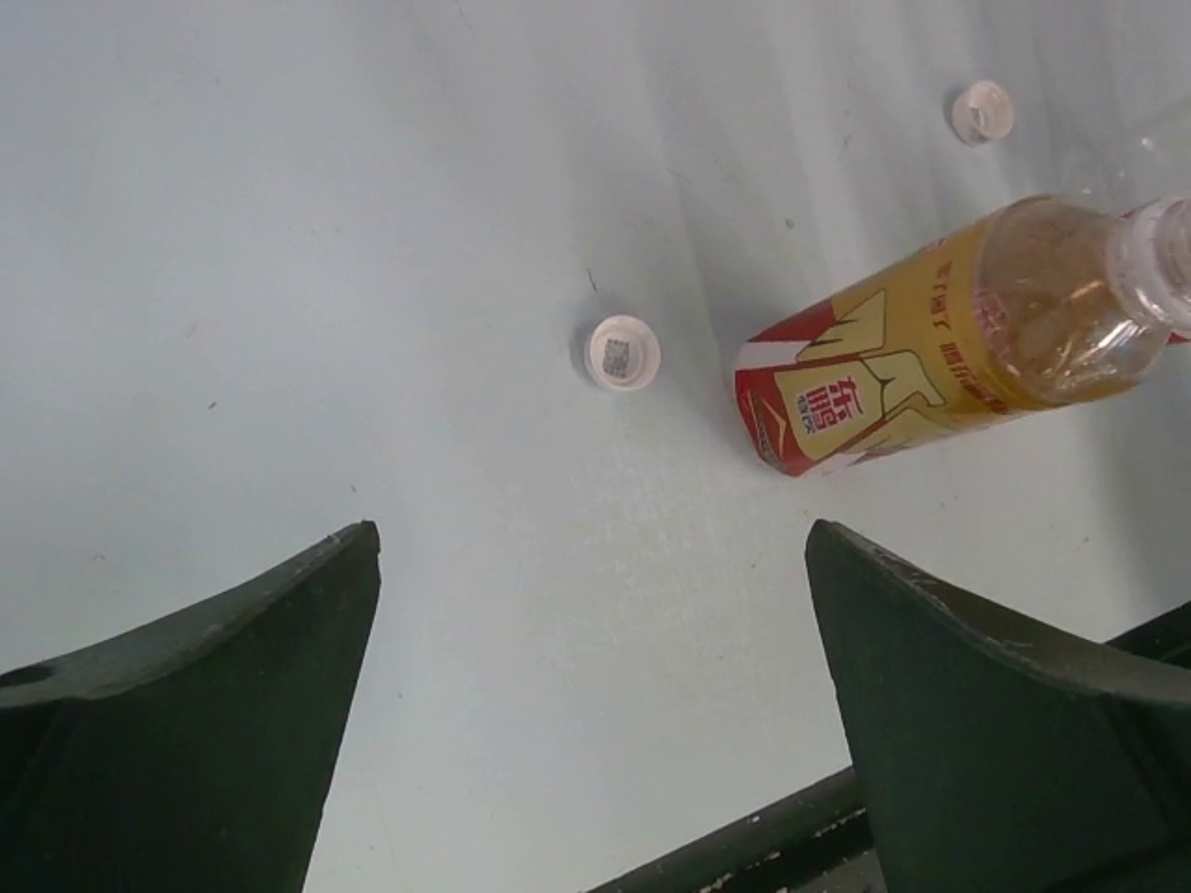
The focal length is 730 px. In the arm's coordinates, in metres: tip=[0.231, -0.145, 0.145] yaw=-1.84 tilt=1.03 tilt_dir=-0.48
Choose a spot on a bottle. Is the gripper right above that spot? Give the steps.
Bottle: pixel (1044, 307)
Where the gripper would land: (478, 539)
Offset right in the picture ≈ 0.126 m
Offset up in the picture ≈ 0.060 m
Picture right, in the arm's axes = (cos(yaw), sin(yaw)) = (cos(-1.84), sin(-1.84)) = (-0.266, -0.964)
Picture up, in the arm's axes = (-sin(yaw), cos(yaw)) = (0.964, -0.266)
Move = offset right × picture right + offset up × picture up = 0.126 × (-0.266, -0.964) + 0.060 × (0.964, -0.266) = (0.024, -0.137) m
New position = tip + move = (0.231, -0.145) + (0.024, -0.137) = (0.255, -0.282) m
Length of the move = √(0.024² + (-0.137)²) = 0.139 m
Lined up (within 0.02 m)? 0.139 ≥ 0.02, so no
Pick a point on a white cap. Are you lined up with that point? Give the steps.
White cap: pixel (622, 354)
Where the gripper would land: (478, 539)
Offset right in the picture ≈ 0.060 m
Offset up in the picture ≈ 0.077 m
Picture right, in the arm's axes = (cos(yaw), sin(yaw)) = (cos(-1.84), sin(-1.84)) = (-0.266, -0.964)
Picture up, in the arm's axes = (-sin(yaw), cos(yaw)) = (0.964, -0.266)
Move = offset right × picture right + offset up × picture up = 0.060 × (-0.266, -0.964) + 0.077 × (0.964, -0.266) = (0.058, -0.078) m
New position = tip + move = (0.231, -0.145) + (0.058, -0.078) = (0.289, -0.223) m
Length of the move = √(0.058² + (-0.078)²) = 0.097 m
Lined up (within 0.02 m)? 0.097 ≥ 0.02, so no
